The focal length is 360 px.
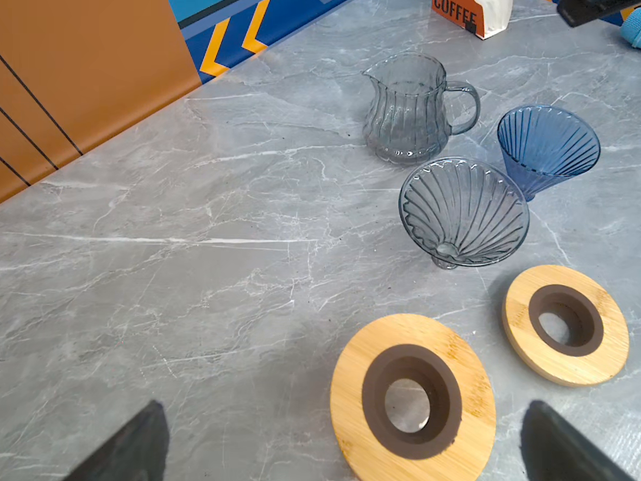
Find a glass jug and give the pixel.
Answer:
(404, 112)

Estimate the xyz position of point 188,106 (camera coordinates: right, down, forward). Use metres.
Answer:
(-0.194, -0.187, 0.548)

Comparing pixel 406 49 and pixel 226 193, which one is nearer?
pixel 226 193

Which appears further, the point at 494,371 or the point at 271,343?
the point at 271,343

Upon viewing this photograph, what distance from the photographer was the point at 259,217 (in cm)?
43.3

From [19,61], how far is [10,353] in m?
0.31

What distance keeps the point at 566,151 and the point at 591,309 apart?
0.16 meters

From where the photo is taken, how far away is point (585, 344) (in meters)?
0.30

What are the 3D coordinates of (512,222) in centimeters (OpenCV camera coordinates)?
(16.8, -1.6, 30.7)

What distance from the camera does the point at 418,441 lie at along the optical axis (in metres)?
0.22

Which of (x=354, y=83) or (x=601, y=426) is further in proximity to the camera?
(x=354, y=83)

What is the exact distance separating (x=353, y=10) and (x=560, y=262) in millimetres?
536

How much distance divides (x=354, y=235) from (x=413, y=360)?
7.32 inches

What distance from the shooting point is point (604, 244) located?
1.197 ft

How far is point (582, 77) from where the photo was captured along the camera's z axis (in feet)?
1.62

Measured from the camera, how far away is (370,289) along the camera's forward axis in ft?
1.22

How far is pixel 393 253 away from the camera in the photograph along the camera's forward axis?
39.0 cm

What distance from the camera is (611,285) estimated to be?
1.128 ft
